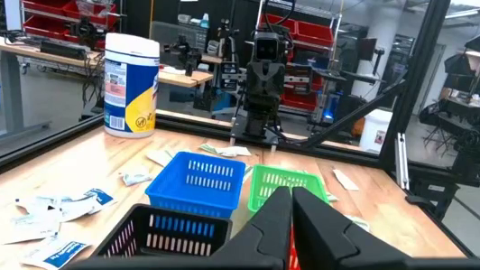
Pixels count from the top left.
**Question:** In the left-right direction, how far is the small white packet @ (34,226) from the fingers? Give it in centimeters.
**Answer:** 27.6 centimeters to the left

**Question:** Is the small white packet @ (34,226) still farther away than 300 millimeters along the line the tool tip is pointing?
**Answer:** No

